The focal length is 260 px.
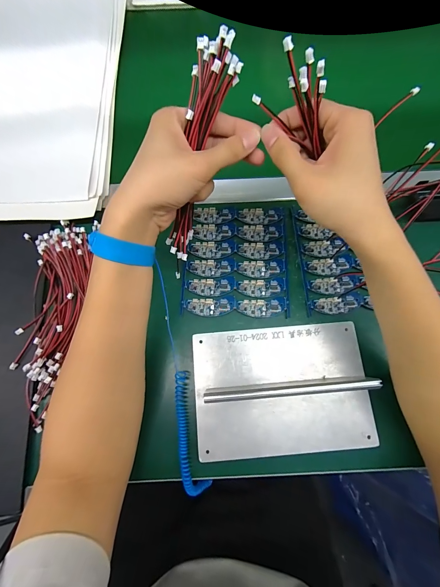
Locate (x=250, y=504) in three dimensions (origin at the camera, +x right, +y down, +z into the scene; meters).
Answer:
(0.050, 0.349, 0.436)

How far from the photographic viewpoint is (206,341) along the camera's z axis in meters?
0.325

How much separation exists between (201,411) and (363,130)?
1.007 ft

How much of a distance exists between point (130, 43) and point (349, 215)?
2.161 ft

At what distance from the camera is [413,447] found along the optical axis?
0.282m

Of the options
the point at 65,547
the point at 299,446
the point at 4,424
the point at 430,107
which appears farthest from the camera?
the point at 430,107

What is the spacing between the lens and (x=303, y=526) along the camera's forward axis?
421 millimetres

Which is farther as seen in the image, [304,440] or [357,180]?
[304,440]

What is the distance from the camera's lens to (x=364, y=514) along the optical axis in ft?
1.965

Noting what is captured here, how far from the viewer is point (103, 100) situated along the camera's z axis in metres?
0.420

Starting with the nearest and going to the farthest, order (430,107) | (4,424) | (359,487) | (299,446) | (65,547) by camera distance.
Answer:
(65,547), (299,446), (4,424), (359,487), (430,107)

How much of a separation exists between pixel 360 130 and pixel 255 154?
0.284 feet

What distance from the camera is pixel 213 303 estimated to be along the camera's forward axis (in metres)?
0.339

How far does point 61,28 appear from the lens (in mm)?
441

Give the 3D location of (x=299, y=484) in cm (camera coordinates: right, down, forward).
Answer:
(13.5, 32.4, 44.6)

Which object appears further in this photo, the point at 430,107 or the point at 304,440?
the point at 430,107

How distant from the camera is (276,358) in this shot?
1.040ft

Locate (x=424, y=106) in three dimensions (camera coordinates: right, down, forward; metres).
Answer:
(0.795, -0.729, 1.026)

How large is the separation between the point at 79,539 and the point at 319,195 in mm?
321

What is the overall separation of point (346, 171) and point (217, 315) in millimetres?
207

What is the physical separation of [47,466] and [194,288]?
0.227 meters

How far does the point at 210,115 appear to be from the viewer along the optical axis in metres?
0.228

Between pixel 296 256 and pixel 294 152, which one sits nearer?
pixel 294 152
